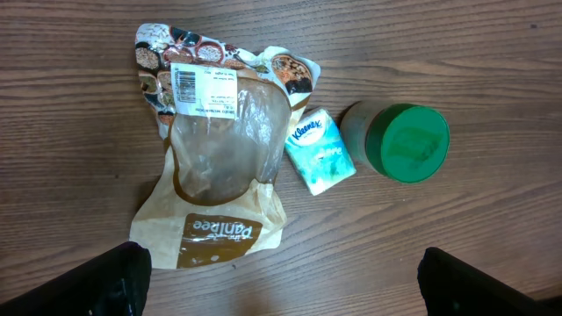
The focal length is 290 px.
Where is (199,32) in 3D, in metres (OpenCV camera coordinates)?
(-0.074, -0.113, 0.254)

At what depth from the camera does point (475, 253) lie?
0.398 meters

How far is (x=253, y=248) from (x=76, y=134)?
0.644ft

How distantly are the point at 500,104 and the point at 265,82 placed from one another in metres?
0.303

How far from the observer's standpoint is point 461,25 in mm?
309

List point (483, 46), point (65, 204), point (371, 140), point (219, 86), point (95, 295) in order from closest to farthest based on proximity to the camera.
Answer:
point (95, 295)
point (219, 86)
point (371, 140)
point (65, 204)
point (483, 46)

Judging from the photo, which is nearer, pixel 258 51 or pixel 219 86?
pixel 219 86

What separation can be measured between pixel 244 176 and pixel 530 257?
1.521 feet

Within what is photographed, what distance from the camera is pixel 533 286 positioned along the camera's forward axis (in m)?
0.443

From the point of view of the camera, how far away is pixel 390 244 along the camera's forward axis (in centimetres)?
36.0

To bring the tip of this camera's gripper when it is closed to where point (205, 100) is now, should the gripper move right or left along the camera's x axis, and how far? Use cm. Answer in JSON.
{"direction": "left", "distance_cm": 5.9}

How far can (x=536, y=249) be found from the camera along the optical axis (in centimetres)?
42.4

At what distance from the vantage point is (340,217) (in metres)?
0.333

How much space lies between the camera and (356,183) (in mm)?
327

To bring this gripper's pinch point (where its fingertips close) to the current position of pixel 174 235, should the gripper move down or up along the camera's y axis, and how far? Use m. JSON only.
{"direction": "down", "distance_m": 0.035}

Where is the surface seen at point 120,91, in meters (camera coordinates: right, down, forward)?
(-0.143, -0.059, 0.251)

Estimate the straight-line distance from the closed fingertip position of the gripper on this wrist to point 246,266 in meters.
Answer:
0.246

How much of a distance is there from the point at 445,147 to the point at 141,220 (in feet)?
0.887

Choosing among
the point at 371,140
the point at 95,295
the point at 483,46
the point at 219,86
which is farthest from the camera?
the point at 483,46

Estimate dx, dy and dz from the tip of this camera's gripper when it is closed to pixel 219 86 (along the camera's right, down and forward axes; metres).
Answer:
(-0.048, -0.089, 0.122)

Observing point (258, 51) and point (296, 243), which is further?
point (296, 243)

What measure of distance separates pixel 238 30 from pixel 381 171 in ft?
0.591

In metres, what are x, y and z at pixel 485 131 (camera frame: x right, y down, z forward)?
(0.251, -0.034, 0.350)

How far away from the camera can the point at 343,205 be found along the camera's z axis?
33.1 centimetres

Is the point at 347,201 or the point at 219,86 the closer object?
the point at 219,86

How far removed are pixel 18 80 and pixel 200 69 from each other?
0.519 feet

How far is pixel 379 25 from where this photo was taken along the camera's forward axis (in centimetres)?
28.9
